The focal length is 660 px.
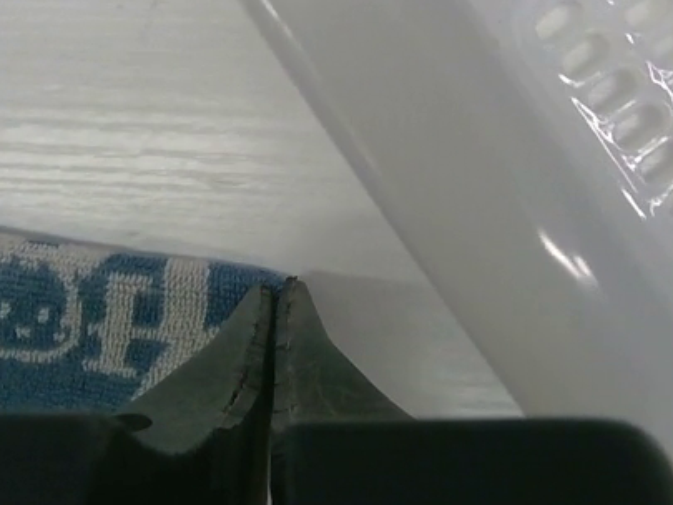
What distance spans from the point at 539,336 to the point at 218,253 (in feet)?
0.248

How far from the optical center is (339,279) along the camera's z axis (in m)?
0.152

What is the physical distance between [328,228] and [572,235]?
0.178 ft

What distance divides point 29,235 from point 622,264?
0.136m

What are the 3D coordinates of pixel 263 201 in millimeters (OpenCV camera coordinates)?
(-17, -12, 150)

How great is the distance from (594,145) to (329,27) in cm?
6.4

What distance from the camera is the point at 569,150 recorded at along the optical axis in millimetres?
146

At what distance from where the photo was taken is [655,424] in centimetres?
15.3

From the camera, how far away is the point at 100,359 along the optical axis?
0.493ft

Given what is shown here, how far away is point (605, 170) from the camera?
0.480ft

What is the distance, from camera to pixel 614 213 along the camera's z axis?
0.483 feet

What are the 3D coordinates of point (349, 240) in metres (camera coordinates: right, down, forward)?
(0.003, -0.003, 0.151)

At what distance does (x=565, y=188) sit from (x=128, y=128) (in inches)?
3.92

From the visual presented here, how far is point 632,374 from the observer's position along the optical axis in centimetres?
15.2

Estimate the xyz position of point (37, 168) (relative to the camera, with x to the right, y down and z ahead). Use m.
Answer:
(-0.070, -0.020, 0.149)

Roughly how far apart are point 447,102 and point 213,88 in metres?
0.053

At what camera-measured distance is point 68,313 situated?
0.488 ft

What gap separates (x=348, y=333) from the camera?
0.154m
